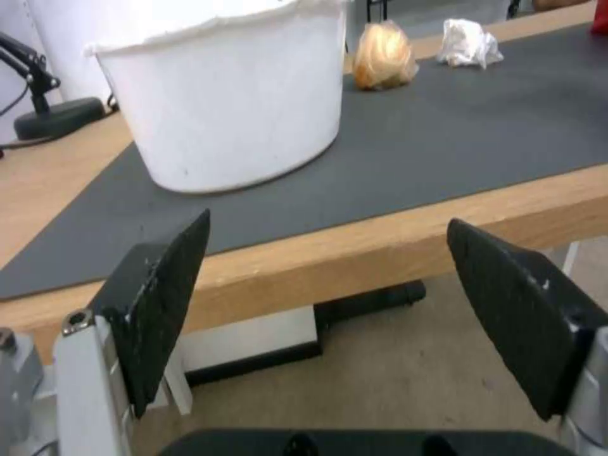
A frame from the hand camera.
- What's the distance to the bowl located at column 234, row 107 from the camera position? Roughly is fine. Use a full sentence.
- The bowl located at column 234, row 107 appears at a camera distance of 8 inches.
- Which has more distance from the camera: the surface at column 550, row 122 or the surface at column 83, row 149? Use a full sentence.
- Between the surface at column 550, row 122 and the surface at column 83, row 149, the one that lies farther from the camera is the surface at column 83, row 149.
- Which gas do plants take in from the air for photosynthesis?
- Carbon dioxide
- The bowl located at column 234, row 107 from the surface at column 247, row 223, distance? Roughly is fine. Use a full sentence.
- The bowl located at column 234, row 107 and the surface at column 247, row 223 sit about 2 inches from each other.
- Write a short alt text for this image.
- A robot gripper faces a table with a white tub and two small wrapped-looking items on a dark mat.
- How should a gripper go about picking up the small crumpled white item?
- Close the fingers around it gently, since it looks soft and could be squashed.
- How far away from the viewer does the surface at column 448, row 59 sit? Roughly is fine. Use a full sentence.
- The photo places the surface at column 448, row 59 at a depth of 18 inches.
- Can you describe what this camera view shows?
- A wooden-edged table with a dark grey mat on top holds a large white container, with two small crumpled-looking items farther back, one orange-tan and one white. Black gripper fingers frame the view on the left and right. The floor is visible below the table's edge.
